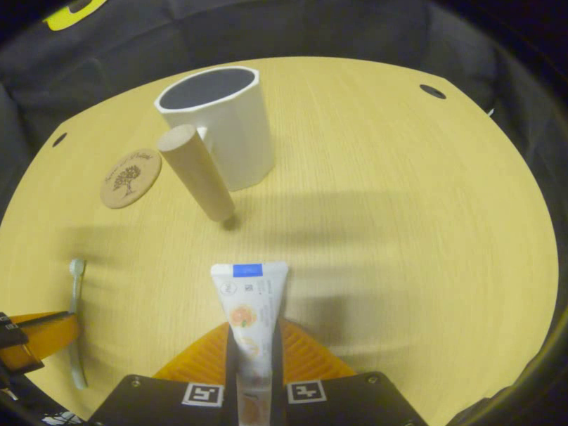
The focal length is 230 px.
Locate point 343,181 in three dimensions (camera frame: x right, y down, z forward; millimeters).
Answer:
(52, -31, 191)

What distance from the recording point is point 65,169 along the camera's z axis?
0.819 feet

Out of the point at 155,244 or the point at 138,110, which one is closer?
the point at 155,244

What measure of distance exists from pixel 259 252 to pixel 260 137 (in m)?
0.10

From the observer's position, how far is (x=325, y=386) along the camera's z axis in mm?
58

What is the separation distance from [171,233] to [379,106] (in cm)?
30.0

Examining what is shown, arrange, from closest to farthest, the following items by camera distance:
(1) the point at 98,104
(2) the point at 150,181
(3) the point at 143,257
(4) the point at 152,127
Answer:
1. (3) the point at 143,257
2. (2) the point at 150,181
3. (4) the point at 152,127
4. (1) the point at 98,104

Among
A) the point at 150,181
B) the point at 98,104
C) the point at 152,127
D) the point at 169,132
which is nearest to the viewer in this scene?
the point at 169,132

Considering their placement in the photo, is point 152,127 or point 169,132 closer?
point 169,132

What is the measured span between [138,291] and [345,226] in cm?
17.9

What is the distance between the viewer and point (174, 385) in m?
0.05

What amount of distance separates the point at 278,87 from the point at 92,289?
0.37 meters

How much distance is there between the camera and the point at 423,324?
0.411 feet

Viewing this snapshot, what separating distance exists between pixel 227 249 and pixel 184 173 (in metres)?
0.08

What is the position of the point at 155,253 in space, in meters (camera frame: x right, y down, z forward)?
(-0.109, 0.038, 0.167)

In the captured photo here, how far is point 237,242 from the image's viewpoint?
0.17m

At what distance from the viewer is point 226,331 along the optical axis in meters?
0.11

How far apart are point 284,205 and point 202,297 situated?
102 mm

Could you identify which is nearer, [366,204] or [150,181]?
[366,204]

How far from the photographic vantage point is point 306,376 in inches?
2.79

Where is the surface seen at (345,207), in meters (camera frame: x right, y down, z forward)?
(0.050, -0.005, 0.177)

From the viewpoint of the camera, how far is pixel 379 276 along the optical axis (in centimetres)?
14.7

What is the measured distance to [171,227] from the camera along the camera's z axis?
0.587 feet
